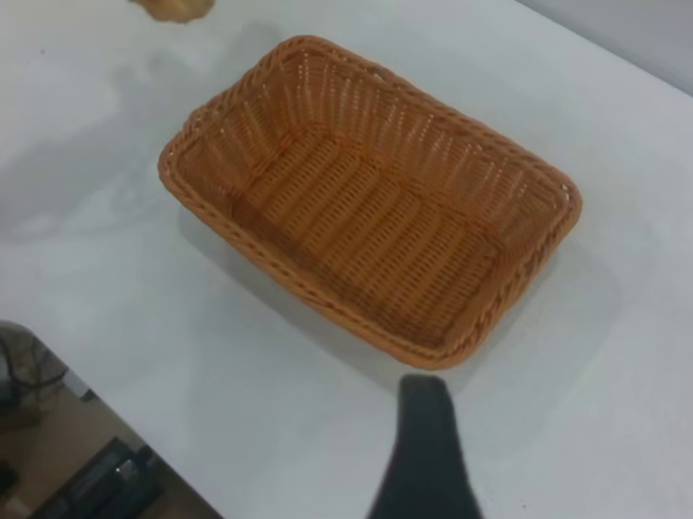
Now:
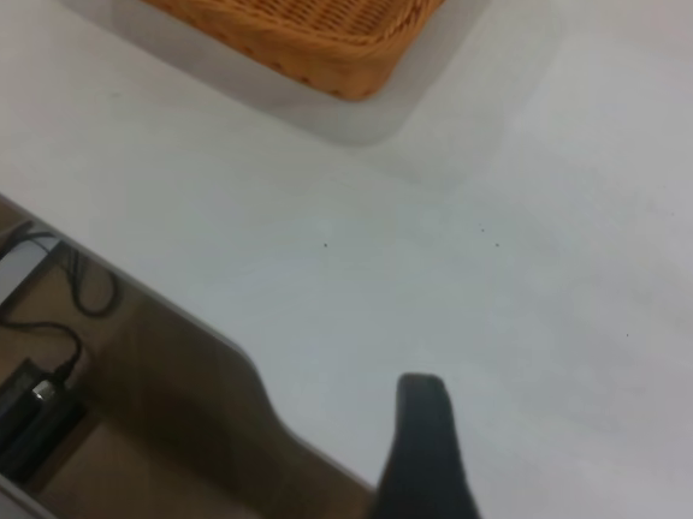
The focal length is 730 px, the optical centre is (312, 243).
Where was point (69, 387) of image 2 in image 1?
[150, 467]
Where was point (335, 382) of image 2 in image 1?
out of view
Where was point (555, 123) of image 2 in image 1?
[602, 402]
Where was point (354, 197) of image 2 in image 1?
hidden
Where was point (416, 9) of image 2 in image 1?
[479, 325]
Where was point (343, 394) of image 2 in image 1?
out of view
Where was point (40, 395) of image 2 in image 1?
[122, 474]
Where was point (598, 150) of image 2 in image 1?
[639, 436]
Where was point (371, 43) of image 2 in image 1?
[436, 359]
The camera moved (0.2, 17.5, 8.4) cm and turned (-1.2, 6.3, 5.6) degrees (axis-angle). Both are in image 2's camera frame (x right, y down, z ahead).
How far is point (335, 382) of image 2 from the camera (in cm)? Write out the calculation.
Match in image 1: out of view, so can't triangulate
Depth by eye ≈ 42.4 cm
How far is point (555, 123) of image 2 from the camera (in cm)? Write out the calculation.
Match in image 1: (602, 402)
Lens distortion: small
Without the rotation = (602, 402) rotated by (1.2, -6.3, -5.6) degrees = (524, 356)
Shift in y = 356 - 123 = 233 px
Pixels from centre = 356 - 243 = 113 px
Depth = (focal length * move down - pixels from centre * move ahead) / shift = (730 * 17.5 - 113 * 8.4) / 233 = (12775 - 949.2) / 233 = 11825.8 / 233 = 50.8 cm
